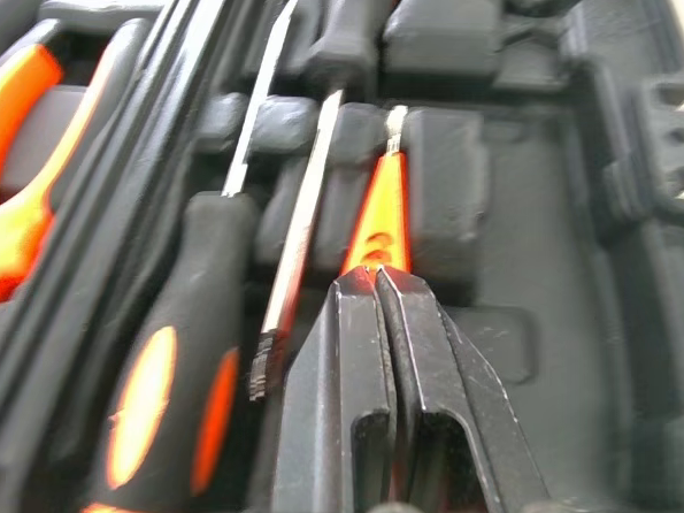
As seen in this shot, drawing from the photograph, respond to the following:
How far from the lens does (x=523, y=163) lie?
5.35 inches

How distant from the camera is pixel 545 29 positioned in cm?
14.5

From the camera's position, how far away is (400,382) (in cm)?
7.5

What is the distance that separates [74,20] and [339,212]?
0.124 m

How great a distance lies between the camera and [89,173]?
11.6 centimetres

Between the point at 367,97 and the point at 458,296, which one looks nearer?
the point at 458,296

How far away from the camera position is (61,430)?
0.301ft

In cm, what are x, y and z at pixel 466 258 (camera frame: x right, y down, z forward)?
(2.9, 0.0, 10.6)

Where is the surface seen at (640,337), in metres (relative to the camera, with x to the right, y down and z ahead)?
(0.068, 0.018, 0.102)

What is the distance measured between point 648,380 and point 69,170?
0.151 m

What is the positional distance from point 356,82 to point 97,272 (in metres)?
0.090

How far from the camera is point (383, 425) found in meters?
0.063

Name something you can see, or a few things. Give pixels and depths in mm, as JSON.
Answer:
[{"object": "black-and-orange screwdriver", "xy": [163, 378], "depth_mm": 92}, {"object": "thin orange screwdriver", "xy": [379, 217], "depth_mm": 112}]

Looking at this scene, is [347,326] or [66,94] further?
[66,94]

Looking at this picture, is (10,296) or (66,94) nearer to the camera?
(10,296)

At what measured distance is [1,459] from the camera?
0.087m

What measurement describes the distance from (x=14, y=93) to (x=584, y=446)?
18.8 centimetres

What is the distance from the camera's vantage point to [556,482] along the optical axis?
97 mm
